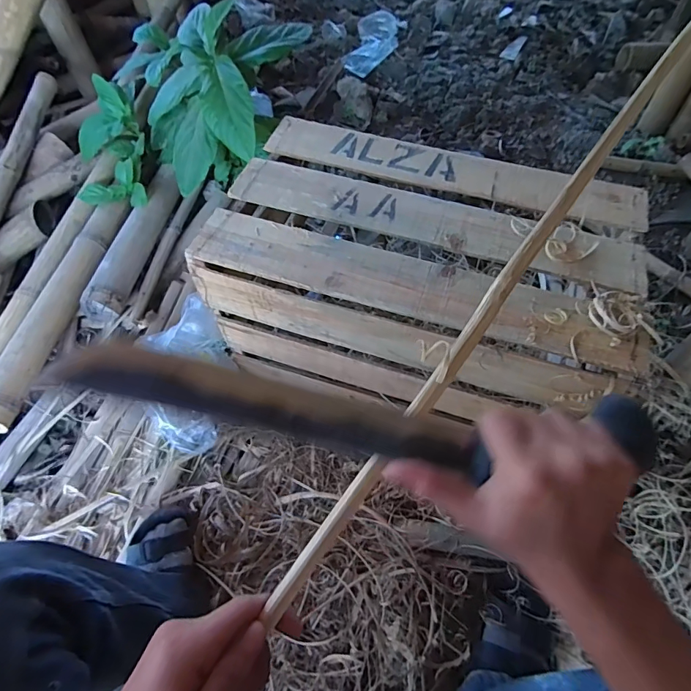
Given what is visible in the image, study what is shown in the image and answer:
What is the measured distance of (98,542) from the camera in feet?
2.342

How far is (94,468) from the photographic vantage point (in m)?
0.778

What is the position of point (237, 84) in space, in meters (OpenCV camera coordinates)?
(-0.224, -0.540, 0.865)

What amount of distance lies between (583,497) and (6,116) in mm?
1605

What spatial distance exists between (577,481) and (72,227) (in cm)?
109.5

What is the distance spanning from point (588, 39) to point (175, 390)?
73.34 inches

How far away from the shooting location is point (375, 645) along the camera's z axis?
0.600m

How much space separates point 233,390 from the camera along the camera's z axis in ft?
0.869

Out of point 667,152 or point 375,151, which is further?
point 667,152

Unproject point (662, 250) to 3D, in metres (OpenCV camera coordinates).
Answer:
(0.818, -0.245, 1.078)

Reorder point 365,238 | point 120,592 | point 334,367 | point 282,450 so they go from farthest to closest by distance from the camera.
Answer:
point 365,238 > point 282,450 > point 334,367 > point 120,592

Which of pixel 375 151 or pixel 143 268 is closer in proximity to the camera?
pixel 375 151

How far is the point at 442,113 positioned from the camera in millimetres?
1360

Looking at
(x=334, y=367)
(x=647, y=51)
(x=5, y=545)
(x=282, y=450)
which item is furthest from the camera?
(x=647, y=51)

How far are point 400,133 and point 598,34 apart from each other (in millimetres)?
863

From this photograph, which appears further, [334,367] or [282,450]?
[282,450]

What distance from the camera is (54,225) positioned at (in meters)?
0.989

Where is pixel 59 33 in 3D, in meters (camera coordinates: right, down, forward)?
(-0.841, -0.919, 1.229)

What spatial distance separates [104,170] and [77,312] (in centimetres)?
40.8

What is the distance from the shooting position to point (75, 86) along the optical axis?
1355mm

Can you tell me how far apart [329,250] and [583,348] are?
0.334 m

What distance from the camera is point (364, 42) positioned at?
1519 millimetres

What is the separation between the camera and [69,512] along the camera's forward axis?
729mm
